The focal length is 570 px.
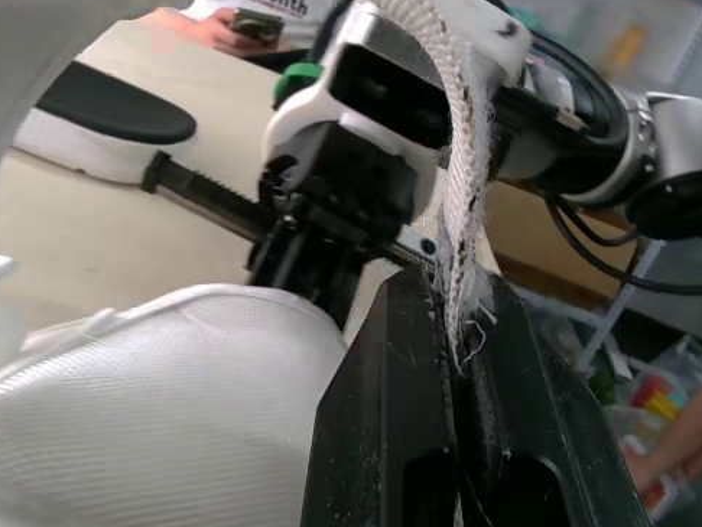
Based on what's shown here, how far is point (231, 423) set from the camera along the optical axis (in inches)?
3.91

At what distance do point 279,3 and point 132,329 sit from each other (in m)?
1.053

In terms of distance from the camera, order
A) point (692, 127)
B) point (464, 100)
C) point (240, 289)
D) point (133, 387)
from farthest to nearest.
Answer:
1. point (692, 127)
2. point (240, 289)
3. point (133, 387)
4. point (464, 100)

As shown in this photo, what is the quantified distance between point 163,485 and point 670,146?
0.291 metres

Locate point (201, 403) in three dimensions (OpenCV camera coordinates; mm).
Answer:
(-26, 24, 101)

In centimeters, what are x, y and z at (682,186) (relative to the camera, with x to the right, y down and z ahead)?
(16.9, -3.9, 27.8)

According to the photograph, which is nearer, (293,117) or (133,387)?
(133,387)

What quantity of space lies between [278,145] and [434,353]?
15.2 centimetres

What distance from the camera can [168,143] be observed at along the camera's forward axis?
0.305m

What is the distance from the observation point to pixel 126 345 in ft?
0.357

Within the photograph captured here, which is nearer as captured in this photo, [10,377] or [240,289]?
[10,377]

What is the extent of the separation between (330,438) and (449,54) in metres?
0.049

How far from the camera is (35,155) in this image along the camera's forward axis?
0.942ft

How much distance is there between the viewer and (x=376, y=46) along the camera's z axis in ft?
0.481

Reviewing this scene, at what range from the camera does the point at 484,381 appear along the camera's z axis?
6.3 centimetres

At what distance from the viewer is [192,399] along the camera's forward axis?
10.1 cm

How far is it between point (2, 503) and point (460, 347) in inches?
2.34

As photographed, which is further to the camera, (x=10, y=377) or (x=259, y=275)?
(x=259, y=275)

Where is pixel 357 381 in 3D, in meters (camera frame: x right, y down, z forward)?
(0.001, 0.013, 0.065)

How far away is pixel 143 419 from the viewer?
93 millimetres

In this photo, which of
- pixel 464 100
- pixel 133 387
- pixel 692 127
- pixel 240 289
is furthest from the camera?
pixel 692 127

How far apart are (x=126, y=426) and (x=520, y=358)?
61 mm

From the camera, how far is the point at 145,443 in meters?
0.088
